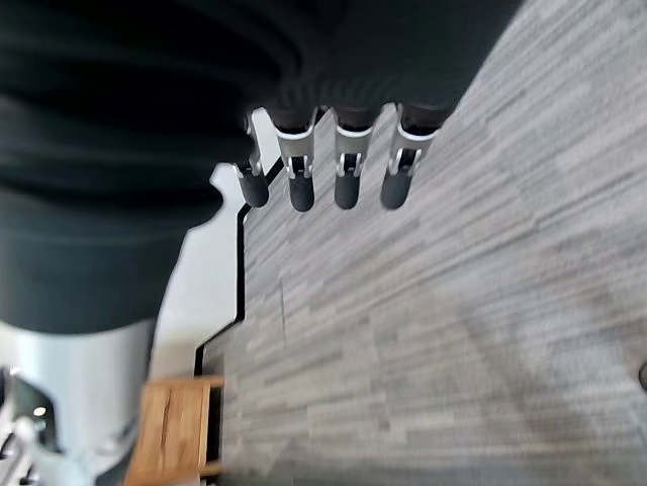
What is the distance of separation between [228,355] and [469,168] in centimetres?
131.6

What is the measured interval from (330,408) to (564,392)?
1.884ft

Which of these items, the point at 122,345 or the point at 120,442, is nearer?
the point at 122,345

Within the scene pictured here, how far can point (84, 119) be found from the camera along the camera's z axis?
1.83 inches

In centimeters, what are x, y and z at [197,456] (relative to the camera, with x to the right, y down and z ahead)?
(-47.6, 85.0, 137.9)

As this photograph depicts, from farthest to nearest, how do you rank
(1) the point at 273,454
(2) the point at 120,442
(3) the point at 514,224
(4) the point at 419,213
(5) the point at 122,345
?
(1) the point at 273,454, (4) the point at 419,213, (3) the point at 514,224, (2) the point at 120,442, (5) the point at 122,345

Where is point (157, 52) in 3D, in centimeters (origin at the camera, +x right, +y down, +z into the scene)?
(-2.2, -2.9, 4.6)

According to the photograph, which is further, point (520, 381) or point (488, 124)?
point (488, 124)

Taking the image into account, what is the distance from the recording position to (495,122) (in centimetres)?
63.1

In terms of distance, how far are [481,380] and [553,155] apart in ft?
1.346

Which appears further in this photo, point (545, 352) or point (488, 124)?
point (488, 124)

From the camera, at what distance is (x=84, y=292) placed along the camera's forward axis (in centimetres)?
6.5

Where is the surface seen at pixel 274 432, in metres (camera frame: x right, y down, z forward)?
(-0.118, 0.606, 1.114)

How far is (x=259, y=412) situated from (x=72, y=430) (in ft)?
4.134

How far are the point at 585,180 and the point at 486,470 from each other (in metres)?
0.509

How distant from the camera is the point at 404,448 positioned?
692 millimetres

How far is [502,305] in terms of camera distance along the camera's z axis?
0.576 meters

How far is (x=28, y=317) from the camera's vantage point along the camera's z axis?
66 mm

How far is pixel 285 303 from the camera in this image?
3.914 ft

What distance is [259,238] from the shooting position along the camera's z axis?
148.6cm

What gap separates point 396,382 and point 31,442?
0.742 meters

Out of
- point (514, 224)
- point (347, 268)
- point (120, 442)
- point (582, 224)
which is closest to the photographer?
point (120, 442)

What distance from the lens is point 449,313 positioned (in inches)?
25.79
